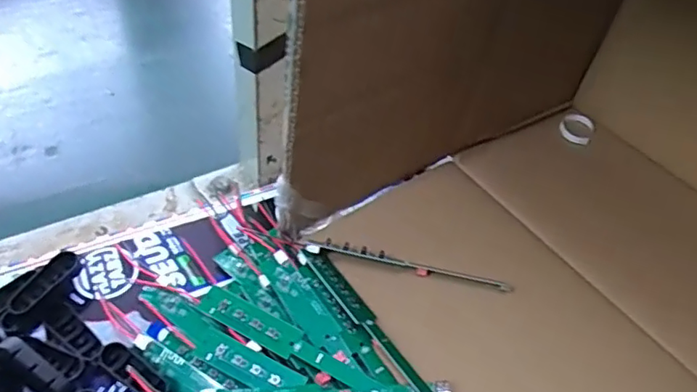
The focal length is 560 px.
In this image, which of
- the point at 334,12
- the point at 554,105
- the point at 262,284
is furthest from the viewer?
the point at 554,105

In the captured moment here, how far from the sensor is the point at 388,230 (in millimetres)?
419

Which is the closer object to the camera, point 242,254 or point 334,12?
point 334,12

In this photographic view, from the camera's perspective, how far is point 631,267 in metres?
0.439

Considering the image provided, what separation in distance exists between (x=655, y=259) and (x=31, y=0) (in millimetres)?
689

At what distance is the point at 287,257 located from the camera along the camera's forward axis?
373mm

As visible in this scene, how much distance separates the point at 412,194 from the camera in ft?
1.492

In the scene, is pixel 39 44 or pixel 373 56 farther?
pixel 39 44

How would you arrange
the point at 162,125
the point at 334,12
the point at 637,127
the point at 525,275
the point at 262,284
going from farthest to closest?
the point at 162,125 → the point at 637,127 → the point at 525,275 → the point at 262,284 → the point at 334,12

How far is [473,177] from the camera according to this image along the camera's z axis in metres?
0.477

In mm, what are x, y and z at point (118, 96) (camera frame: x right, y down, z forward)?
(-221, -95, 543)

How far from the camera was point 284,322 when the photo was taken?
0.353 metres

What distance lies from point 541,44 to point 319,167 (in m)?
0.235

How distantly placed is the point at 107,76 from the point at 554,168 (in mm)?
434

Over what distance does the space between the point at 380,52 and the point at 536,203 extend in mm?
212

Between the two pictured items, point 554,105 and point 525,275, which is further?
point 554,105

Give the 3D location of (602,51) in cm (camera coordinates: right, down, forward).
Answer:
(23.6, -13.4, 52.5)

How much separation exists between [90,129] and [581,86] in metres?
0.467

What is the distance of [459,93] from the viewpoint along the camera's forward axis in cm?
43.1

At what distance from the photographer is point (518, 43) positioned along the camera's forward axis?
44.9 cm

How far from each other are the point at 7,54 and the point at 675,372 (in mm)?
651

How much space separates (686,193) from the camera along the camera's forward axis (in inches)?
19.26

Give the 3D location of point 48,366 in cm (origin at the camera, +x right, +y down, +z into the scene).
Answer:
(-17.4, 9.8, 32.6)
